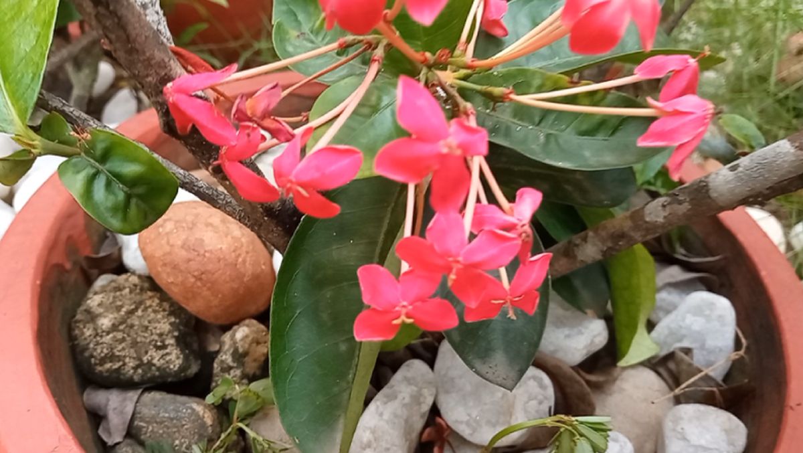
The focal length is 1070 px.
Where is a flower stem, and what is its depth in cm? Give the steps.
Location: (586, 108)
Opposite edges: (507, 98), (660, 114)
Span in pixels = √((660 − 507)² + (114 − 98)²) = 154 px
Physical span ≈ 5.1 cm
Distance from the camera = focal length × physical span ÷ span in pixels = 1070 × 5.1 ÷ 154 = 35.4 cm
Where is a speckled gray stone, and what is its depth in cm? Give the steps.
Location: (133, 335)
Opposite edges: (72, 319), (197, 352)
Span in pixels = √((197 − 72)² + (352 − 319)²) = 129 px
Physical span ≈ 6.1 cm
Distance from the camera = focal length × physical span ÷ span in pixels = 1070 × 6.1 ÷ 129 = 50.6 cm
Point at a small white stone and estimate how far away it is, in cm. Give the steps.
Location: (487, 400)
Opposite edges: (437, 389), (549, 413)
Span in pixels = √((549 − 437)² + (413 − 389)²) = 115 px
Physical span ≈ 5.2 cm
Distance from the camera = focal length × physical span ÷ span in pixels = 1070 × 5.2 ÷ 115 = 48.4 cm
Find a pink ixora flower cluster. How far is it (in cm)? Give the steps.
Location: (448, 231)
Opposite edges: (421, 86), (453, 327)
Span in pixels = √((453 − 421)² + (327 − 86)²) = 243 px
Physical span ≈ 7.2 cm
Distance from the camera = focal length × physical span ÷ span in pixels = 1070 × 7.2 ÷ 243 = 31.7 cm
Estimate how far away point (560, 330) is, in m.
0.523
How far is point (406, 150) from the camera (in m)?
0.303
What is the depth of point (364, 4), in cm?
31.6
